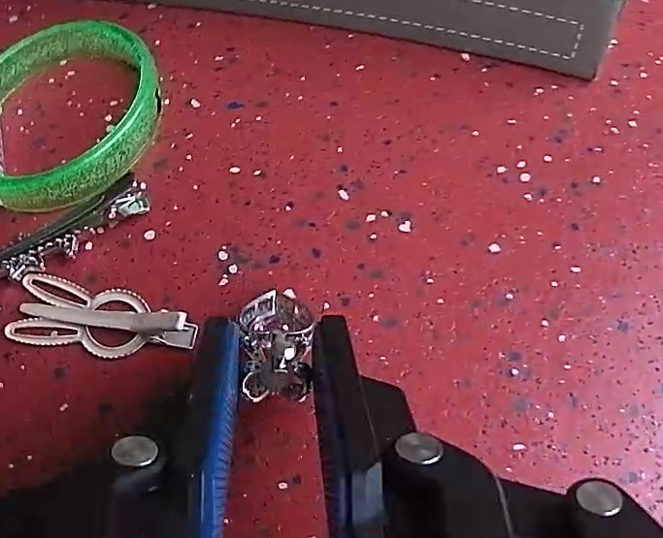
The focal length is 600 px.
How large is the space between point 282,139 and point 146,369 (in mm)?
79

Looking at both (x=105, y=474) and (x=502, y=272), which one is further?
(x=502, y=272)

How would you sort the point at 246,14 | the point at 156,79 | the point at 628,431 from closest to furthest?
the point at 628,431 → the point at 156,79 → the point at 246,14

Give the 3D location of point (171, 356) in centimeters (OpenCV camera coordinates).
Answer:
(-4.0, 2.3, 14.8)

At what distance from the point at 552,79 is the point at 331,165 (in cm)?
8.2

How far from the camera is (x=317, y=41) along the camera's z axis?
0.20 metres

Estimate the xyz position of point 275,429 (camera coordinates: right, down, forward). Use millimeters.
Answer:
(-13, 39, 138)

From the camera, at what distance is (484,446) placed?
0.441ft

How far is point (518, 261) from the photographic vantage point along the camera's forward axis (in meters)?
0.15

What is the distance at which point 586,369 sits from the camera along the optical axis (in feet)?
0.46

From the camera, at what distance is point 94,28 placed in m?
0.19

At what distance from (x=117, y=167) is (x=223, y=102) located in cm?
4.1

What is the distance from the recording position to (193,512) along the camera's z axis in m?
0.07

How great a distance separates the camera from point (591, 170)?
16.7cm

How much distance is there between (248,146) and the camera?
0.578 ft

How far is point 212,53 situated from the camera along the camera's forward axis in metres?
0.20

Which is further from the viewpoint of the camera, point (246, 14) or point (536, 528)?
point (246, 14)

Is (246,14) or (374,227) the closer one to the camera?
(374,227)

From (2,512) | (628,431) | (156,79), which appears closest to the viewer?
(2,512)

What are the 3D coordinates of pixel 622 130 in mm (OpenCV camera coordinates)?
(95, -41, 173)

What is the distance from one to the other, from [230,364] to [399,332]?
58mm

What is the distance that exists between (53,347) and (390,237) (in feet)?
0.32

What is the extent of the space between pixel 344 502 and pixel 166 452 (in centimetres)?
2.4
